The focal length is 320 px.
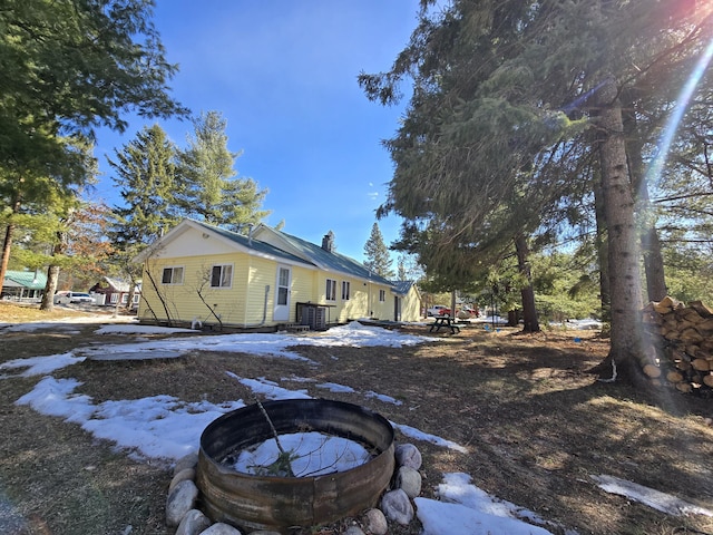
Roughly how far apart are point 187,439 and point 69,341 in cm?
698

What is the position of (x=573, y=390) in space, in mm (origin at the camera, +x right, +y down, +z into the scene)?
(3303, 1876, 4926)

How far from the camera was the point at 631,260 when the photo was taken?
5.34 m

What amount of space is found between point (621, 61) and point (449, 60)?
275 cm

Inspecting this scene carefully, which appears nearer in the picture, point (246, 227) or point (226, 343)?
point (226, 343)

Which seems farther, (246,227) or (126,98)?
(246,227)

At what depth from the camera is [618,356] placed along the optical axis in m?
5.36

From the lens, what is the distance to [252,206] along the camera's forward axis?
81.8 ft

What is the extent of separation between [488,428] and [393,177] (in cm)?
414

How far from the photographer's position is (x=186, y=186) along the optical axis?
23.3m

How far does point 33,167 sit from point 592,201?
11323 millimetres

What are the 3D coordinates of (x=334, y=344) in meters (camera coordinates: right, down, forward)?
(-0.60, 2.12, 8.87)

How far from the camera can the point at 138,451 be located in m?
2.48

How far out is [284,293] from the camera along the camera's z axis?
12844 mm

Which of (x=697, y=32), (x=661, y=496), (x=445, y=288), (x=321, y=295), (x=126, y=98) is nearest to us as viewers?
(x=661, y=496)

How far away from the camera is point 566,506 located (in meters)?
2.10

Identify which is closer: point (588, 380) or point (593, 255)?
point (588, 380)

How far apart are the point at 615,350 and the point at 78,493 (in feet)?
22.9

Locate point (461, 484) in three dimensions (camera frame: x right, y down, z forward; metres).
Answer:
(0.74, 1.52, 2.27)

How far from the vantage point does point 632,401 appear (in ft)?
14.7

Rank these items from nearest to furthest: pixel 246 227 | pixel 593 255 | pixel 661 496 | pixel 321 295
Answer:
pixel 661 496 < pixel 593 255 < pixel 321 295 < pixel 246 227

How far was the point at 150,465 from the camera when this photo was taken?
2.30 metres

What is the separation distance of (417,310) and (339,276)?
15.1 m
